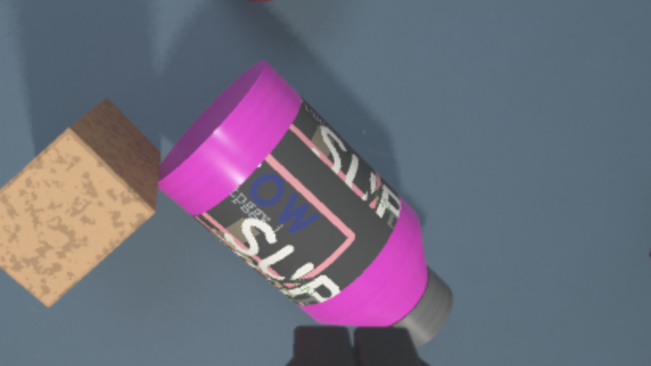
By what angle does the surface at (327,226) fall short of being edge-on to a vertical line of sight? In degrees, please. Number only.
85
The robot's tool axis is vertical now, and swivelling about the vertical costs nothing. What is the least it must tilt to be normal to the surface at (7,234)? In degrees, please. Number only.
0
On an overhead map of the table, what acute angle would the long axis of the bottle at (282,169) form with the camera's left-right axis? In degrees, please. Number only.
45
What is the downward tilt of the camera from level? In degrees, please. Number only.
70
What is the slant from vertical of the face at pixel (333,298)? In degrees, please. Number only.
59
